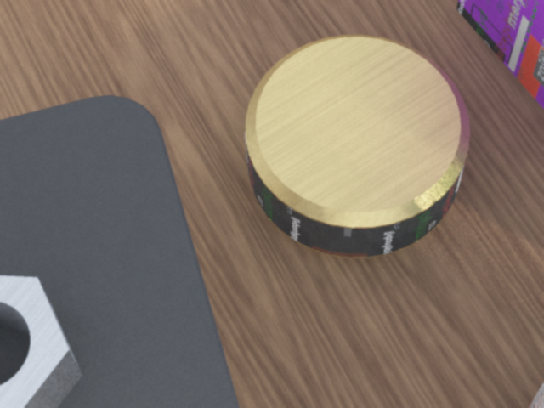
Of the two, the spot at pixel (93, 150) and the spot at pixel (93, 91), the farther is the spot at pixel (93, 91).
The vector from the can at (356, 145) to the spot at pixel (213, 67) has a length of 9cm.
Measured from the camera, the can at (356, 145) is 42cm away.
